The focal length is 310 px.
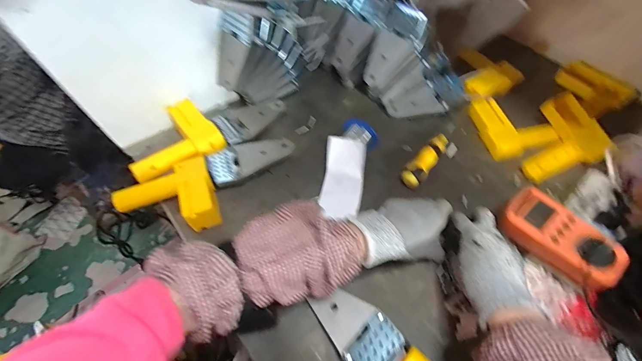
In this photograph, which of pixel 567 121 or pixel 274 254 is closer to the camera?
pixel 274 254

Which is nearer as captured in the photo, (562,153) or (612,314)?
(612,314)

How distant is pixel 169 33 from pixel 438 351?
0.586m

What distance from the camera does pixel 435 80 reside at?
23.26 inches

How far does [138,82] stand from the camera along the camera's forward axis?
0.502m

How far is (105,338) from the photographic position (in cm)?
23.9

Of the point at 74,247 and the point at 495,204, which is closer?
the point at 495,204

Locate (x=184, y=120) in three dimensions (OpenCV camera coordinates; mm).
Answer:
(-233, -101, 528)

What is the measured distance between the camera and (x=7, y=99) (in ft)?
2.515

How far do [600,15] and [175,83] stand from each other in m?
0.774

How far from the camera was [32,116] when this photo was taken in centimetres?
81.9

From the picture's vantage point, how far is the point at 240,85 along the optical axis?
1.774ft

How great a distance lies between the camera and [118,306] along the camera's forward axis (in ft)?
0.867

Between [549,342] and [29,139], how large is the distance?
116.4cm

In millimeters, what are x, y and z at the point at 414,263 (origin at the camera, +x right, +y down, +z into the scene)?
(129, 115, 429)

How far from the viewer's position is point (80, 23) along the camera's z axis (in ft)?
1.264

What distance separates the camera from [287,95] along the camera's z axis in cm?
61.5

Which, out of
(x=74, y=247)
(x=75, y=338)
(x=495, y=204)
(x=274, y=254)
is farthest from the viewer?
(x=74, y=247)

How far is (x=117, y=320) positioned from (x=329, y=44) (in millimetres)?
556

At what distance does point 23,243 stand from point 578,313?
1660 mm

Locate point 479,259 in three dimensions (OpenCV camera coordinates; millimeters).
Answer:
(178, 89, 349)

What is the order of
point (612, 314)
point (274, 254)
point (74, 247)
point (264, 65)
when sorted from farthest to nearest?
1. point (74, 247)
2. point (264, 65)
3. point (612, 314)
4. point (274, 254)

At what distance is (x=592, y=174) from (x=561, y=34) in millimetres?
326
